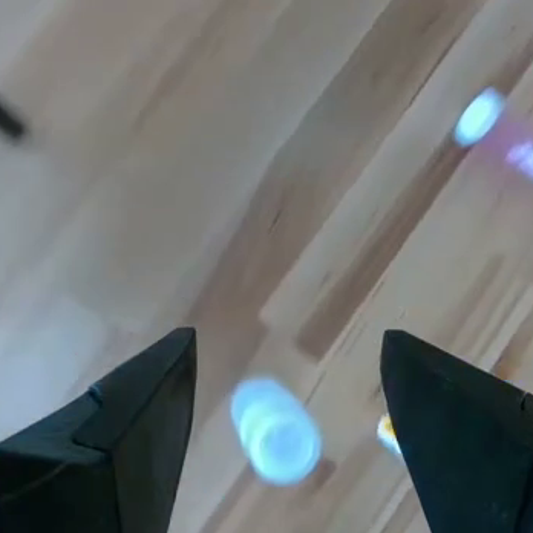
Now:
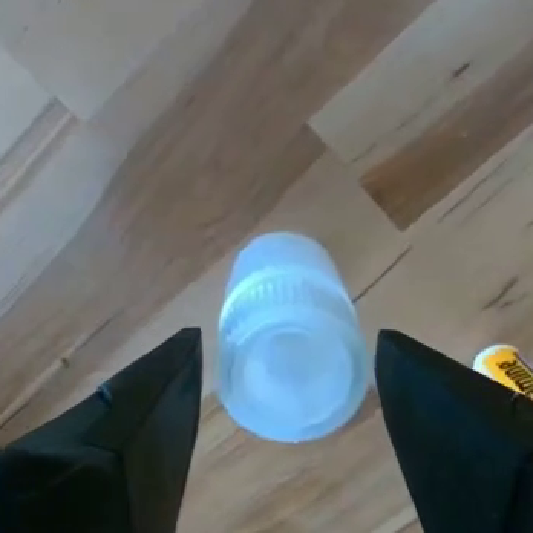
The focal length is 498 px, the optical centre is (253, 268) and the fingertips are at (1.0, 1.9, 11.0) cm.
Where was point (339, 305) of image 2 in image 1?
[298, 409]
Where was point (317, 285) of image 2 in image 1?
[283, 401]
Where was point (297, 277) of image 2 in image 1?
[277, 402]
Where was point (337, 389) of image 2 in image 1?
[306, 451]
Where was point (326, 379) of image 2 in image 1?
[299, 447]
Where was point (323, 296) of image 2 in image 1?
[289, 406]
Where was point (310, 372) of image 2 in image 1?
[297, 442]
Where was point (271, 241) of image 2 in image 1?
[250, 387]
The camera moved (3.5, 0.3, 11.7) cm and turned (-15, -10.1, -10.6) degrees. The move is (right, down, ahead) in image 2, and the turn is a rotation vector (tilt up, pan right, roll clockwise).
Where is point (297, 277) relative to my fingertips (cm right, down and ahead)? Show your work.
Match in image 1: (277, 402)
Lens distortion: small
Without the rotation = (277, 402) rotated by (15, 10.1, 10.6) degrees = (351, 280)
Disparity in x = 351 - 297 = 54 px
Pixels from centre = 351 - 253 = 98 px
Depth = (focal length * move right - pixels from centre * move ahead) / disparity = (498 * 3.5 - 98 * 11.7) / 54 = (1743 - 1146.6) / 54 = 596.4 / 54 = 11.0 cm
Right of the camera = (x - centre x) * depth / focal length = (297 - 253) * 11.0 / 498 = 1.0 cm
Down from the camera = (y - centre y) * depth / focal length = (277 - 268) * 11.0 / 498 = 0.2 cm
Offset = (right, down, depth) - fingertips = (1.0, 0.2, 11.0) - (1.0, 1.9, 11.0) = (0.0, -1.7, 0.0) cm
Is that point where the fingertips would close? maybe
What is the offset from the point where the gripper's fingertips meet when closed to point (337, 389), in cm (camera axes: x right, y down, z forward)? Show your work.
Match in image 1: (306, 451)
Lens distortion: small
Without the rotation = (306, 451) rotated by (15, 10.1, 10.6) degrees = (369, 331)
Disparity in y = 331 - 389 = -58 px
Pixels from centre = 331 - 268 = 63 px
Depth = (focal length * move down - pixels from centre * move ahead) / disparity = (498 * 0.3 - 63 * 11.7) / (-58) = (149.4 - 737.1) / (-58) = -587.7 / (-58) = 10.1 cm
Right of the camera = (x - centre x) * depth / focal length = (337 - 253) * 10.1 / 498 = 1.7 cm
Down from the camera = (y - centre y) * depth / focal length = (389 - 268) * 10.1 / 498 = 2.5 cm
Offset = (right, down, depth) - fingertips = (1.7, 2.5, 10.1) - (1.0, 1.9, 11.0) = (0.7, 0.6, -0.9) cm
Is that point where the fingertips would close? yes
